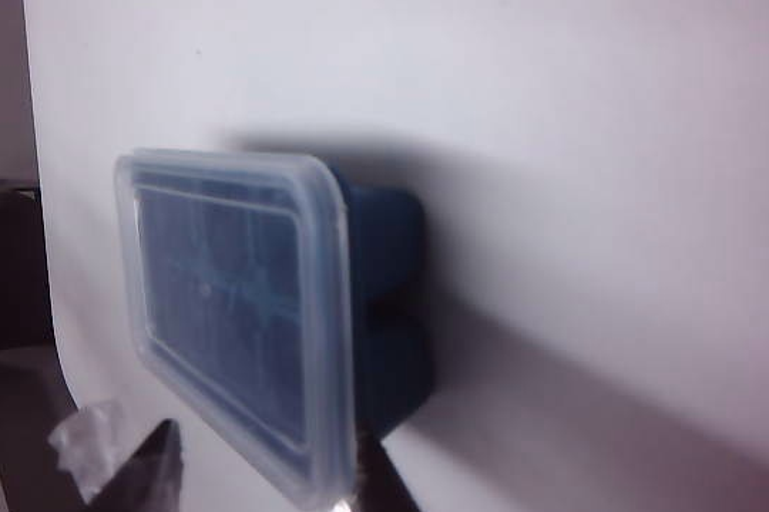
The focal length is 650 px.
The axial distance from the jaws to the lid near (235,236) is 6.3 centimetres.
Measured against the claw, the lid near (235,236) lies left.
